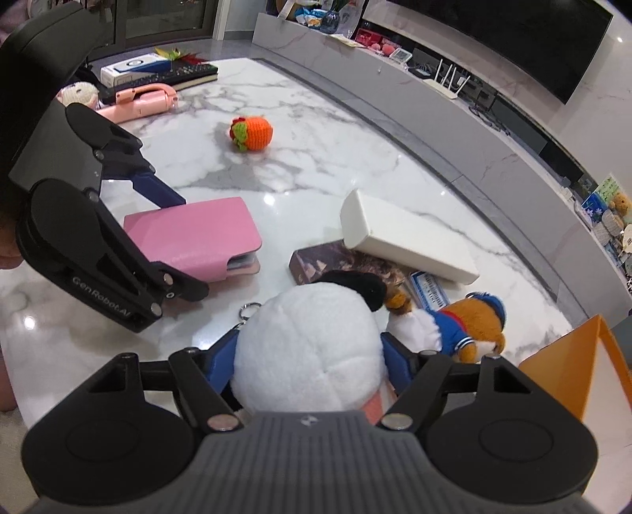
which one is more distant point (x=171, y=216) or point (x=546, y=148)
point (x=546, y=148)
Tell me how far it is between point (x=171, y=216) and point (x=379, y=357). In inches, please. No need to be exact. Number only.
7
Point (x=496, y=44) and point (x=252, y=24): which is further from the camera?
point (x=252, y=24)
